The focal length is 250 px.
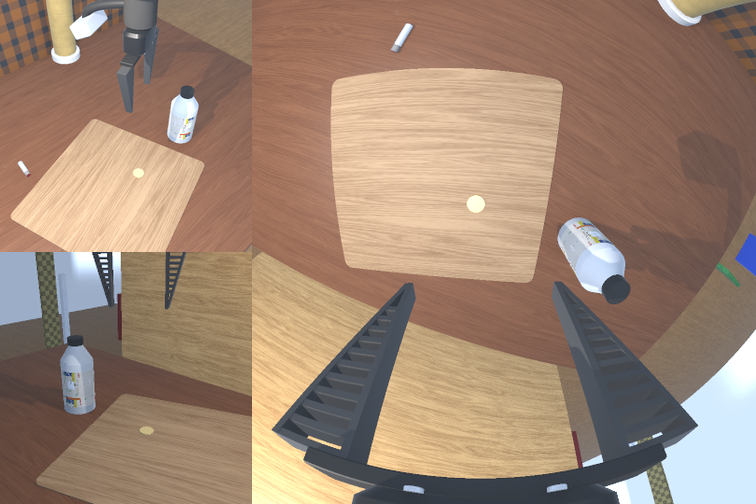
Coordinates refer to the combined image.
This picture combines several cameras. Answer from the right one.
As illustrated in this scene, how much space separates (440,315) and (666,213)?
0.435m

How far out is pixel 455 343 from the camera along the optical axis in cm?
75.1

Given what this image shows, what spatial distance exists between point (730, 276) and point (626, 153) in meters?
1.640

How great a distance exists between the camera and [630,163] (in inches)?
12.46

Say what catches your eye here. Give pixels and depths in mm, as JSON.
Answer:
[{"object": "coin", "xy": [475, 203], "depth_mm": 329}, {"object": "bottle", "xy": [594, 260], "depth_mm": 261}, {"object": "battery", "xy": [401, 37], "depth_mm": 208}]

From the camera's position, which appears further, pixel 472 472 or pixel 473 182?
pixel 472 472

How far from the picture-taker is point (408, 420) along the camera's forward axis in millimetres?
458

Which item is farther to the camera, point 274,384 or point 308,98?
point 274,384

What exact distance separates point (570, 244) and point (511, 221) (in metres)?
0.091

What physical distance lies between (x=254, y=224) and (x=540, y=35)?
59.9cm

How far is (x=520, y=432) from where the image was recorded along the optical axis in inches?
22.11

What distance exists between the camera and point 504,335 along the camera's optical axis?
45.3 centimetres

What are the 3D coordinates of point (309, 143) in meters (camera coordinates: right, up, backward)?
(-0.290, 0.167, -0.262)

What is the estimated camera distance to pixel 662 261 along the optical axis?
1.316 feet

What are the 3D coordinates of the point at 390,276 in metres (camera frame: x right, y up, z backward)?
(-0.188, -0.040, -0.377)

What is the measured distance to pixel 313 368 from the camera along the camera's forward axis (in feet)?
1.381

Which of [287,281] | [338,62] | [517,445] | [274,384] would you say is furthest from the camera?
[287,281]

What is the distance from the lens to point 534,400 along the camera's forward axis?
684 mm
